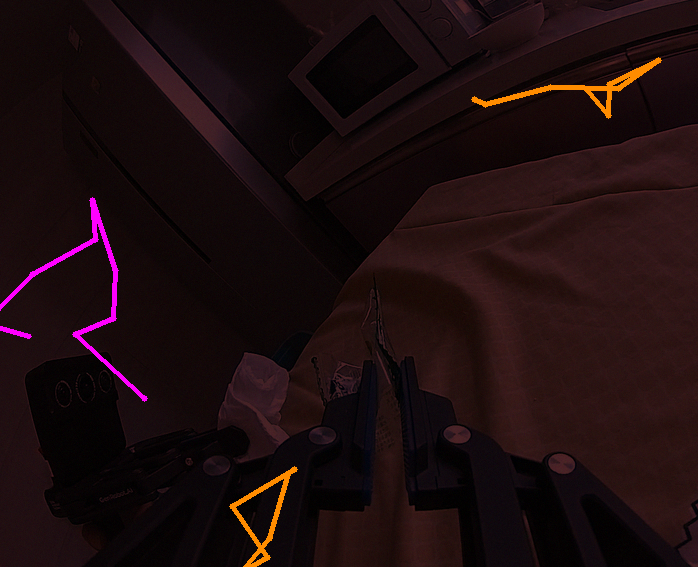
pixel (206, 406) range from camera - 1.46 m.
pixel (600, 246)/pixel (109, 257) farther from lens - Pixel (109, 257).
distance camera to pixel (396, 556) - 0.14 m.
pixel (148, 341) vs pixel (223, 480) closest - Pixel (223, 480).
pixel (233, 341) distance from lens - 1.61 m.
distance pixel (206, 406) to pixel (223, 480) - 1.64 m.
